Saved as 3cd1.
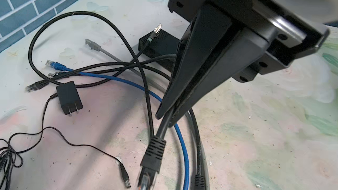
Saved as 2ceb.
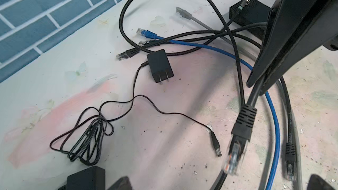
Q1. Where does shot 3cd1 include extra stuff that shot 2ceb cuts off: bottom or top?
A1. top

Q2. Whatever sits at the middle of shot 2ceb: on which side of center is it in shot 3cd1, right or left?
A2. left

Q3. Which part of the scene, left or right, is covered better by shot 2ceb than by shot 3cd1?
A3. left

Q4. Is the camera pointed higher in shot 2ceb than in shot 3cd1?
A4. no

